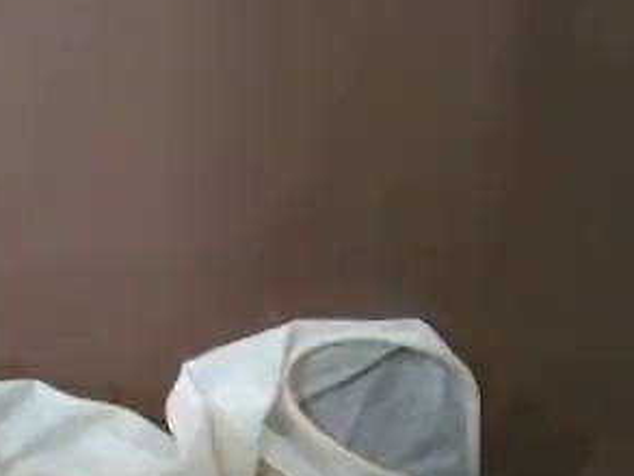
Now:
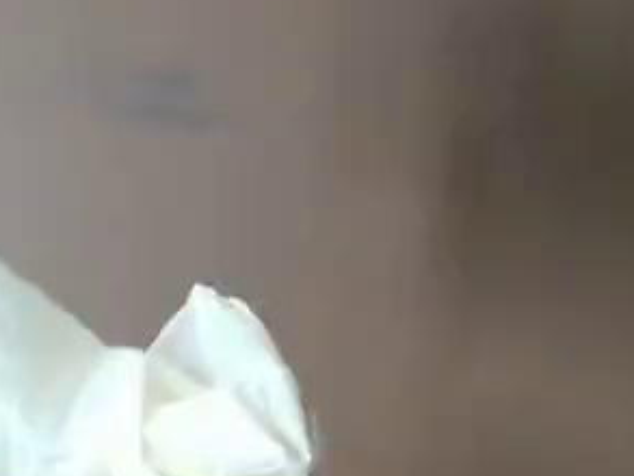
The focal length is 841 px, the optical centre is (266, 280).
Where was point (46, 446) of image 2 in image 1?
moved
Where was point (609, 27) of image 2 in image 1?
out of view
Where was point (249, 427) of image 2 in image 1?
moved
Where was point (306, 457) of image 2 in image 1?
moved
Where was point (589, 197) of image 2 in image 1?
[246, 222]
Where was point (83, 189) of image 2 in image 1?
out of view
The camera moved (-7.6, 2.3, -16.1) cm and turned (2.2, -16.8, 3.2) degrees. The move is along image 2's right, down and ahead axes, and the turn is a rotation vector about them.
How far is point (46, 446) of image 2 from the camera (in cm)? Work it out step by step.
Same point in image 1: it moved, so can't triangulate
Estimated depth ≈ 12.5 cm
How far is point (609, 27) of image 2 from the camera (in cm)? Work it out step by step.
Same point in image 1: out of view, so can't triangulate
Estimated depth ≈ 26.5 cm
